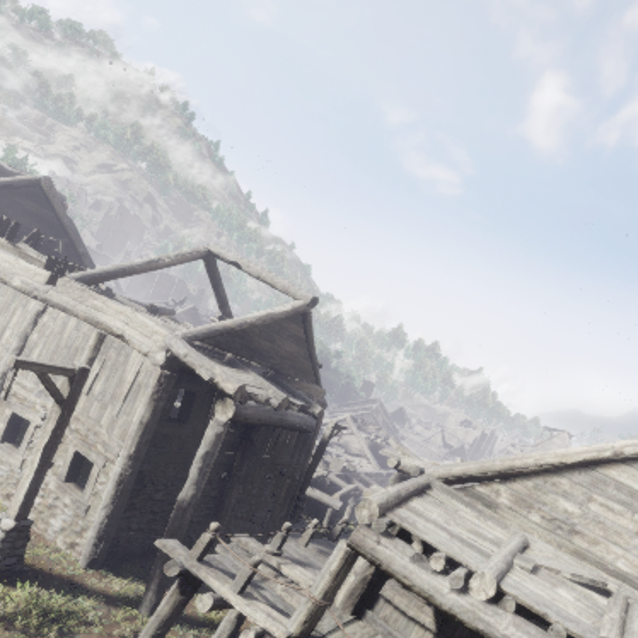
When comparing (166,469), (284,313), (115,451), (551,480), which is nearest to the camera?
(551,480)

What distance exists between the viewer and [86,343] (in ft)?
50.4

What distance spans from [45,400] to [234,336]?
16.9 ft

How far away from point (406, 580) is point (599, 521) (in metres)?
3.95

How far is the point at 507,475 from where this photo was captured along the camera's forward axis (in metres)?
10.1

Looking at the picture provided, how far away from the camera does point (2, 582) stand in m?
11.6

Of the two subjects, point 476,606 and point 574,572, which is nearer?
point 476,606

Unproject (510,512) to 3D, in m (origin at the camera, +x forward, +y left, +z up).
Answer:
(9.86, -3.76, -3.81)

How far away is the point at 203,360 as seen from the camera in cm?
1360

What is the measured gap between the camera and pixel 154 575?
12257mm

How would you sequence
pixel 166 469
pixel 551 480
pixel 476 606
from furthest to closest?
pixel 166 469, pixel 551 480, pixel 476 606

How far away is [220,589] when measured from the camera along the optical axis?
9.12 m

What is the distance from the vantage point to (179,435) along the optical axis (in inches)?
595

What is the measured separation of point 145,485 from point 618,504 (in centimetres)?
1139

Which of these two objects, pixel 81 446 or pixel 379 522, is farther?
pixel 81 446

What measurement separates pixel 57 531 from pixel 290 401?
665 centimetres

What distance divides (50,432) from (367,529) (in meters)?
7.16

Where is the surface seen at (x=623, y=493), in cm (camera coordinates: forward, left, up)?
(895, -555, -318)

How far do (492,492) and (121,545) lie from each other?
9.78 metres

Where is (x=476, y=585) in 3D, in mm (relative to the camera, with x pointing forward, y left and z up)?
(7507, -2383, -4056)

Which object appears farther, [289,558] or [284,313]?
[284,313]

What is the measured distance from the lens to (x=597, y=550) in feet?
29.1

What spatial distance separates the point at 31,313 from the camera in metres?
16.4
